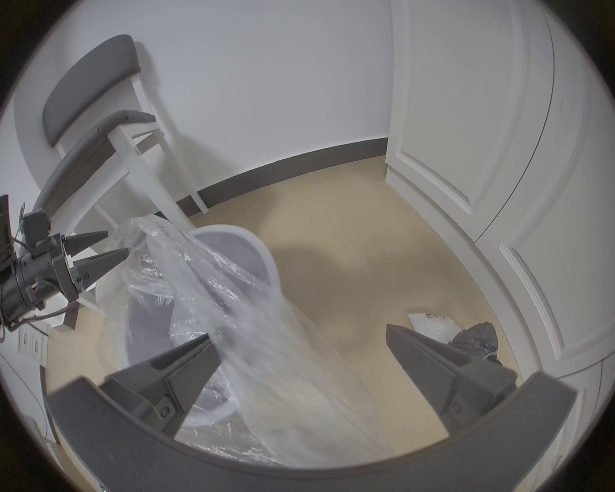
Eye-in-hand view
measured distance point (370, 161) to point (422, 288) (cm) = 62
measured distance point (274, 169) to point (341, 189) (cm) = 29
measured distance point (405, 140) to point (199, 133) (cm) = 67
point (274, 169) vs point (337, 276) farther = point (274, 169)
